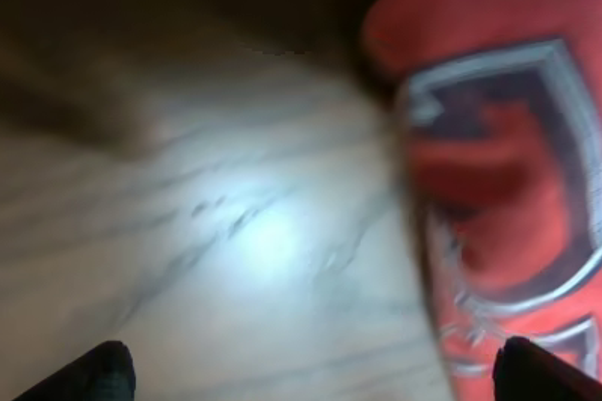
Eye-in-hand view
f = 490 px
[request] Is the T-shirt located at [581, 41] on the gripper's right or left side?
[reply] Right
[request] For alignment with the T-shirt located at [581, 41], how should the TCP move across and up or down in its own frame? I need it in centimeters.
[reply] Right 5.1 centimeters, up 5.7 centimeters
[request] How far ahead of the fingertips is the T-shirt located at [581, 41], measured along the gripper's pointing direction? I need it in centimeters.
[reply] About 2.5 centimeters
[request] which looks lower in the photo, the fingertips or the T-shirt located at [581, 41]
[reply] The fingertips
